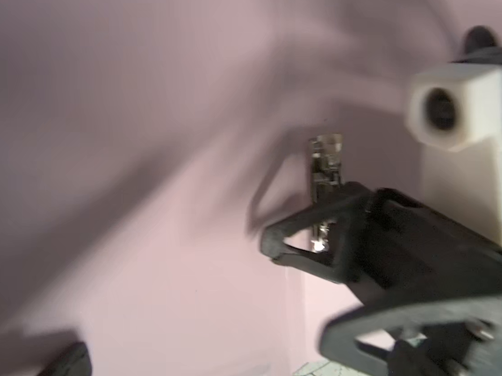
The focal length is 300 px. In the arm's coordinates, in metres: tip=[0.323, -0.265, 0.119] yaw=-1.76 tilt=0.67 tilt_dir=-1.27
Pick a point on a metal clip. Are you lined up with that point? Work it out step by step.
Metal clip: at (326, 145)
Going straight down, the gripper lands at: (135, 256)
Offset right in the image: about 0.151 m
Offset up in the image: about 0.055 m
Image right, in the arm's axes = (cos(yaw), sin(yaw)) = (cos(-1.76), sin(-1.76)) = (-0.188, -0.982)
Image up, in the arm's axes = (-sin(yaw), cos(yaw)) = (0.982, -0.188)
Move = offset right * image right + offset up * image up = 0.151 * (-0.188, -0.982) + 0.055 * (0.982, -0.188) = (0.026, -0.159) m
New position = tip + move = (0.323, -0.265) + (0.026, -0.159) = (0.349, -0.424) m
Distance to move = sqrt(0.026^2 + (-0.159)^2) = 0.161 m
Lined up (within 0.02 m)? 0.161 >= 0.02, so no
